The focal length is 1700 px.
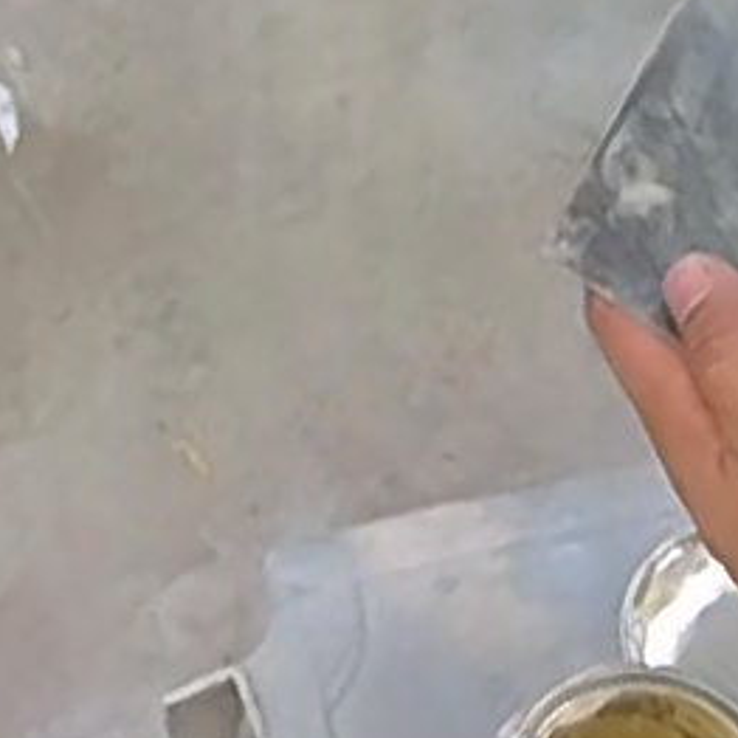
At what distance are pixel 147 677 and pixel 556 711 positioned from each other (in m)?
0.708

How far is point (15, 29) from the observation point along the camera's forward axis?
1.972m

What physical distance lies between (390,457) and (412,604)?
0.614 meters

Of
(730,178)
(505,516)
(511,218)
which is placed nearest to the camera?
(730,178)

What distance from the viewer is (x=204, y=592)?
1.594 m

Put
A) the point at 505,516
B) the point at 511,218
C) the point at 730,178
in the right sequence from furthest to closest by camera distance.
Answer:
the point at 511,218 > the point at 505,516 > the point at 730,178

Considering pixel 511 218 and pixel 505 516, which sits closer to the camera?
pixel 505 516

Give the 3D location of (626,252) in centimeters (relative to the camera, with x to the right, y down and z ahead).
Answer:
(6.3, -2.9, 41.8)

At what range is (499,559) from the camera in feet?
3.742

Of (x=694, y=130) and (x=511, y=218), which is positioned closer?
(x=694, y=130)

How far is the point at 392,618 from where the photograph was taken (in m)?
1.113

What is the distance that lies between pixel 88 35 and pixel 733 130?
64.62 inches

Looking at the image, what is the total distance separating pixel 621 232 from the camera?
419mm

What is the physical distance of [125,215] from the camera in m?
1.876

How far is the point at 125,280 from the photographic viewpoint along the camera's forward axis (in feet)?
5.964

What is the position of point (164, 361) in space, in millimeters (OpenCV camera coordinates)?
(-205, -6, 1729)

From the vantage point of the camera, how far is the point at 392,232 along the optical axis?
72.04 inches

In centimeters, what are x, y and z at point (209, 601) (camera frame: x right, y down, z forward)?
(-14.9, 21.8, 159.2)

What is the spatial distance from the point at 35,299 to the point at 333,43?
0.466 m

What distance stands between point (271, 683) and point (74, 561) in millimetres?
567

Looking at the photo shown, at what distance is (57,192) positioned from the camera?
187.9 centimetres

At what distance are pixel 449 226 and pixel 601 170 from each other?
1.414 m
